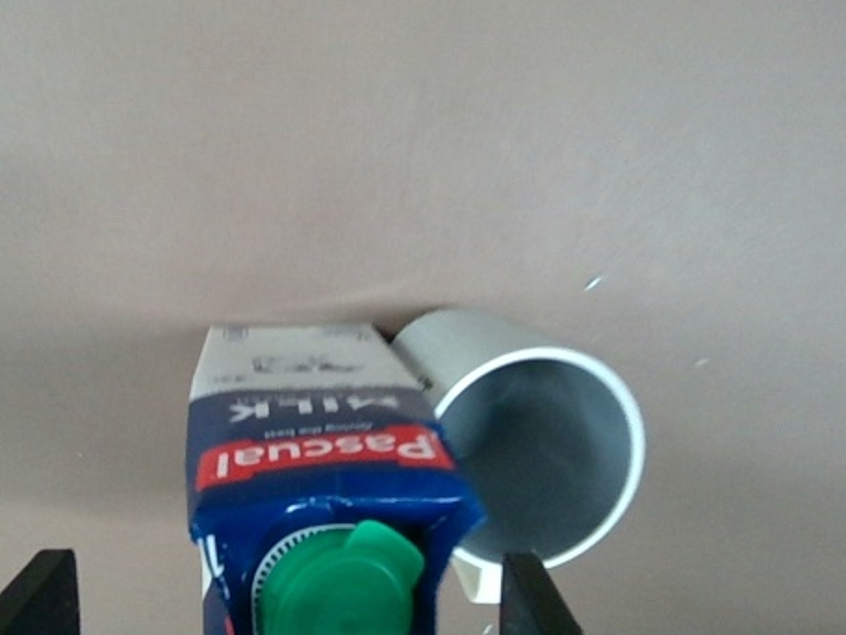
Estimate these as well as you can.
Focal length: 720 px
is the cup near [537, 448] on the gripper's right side Yes
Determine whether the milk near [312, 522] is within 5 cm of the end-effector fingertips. Yes
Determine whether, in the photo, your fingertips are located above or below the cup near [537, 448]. Below
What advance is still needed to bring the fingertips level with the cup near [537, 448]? 13.8 cm
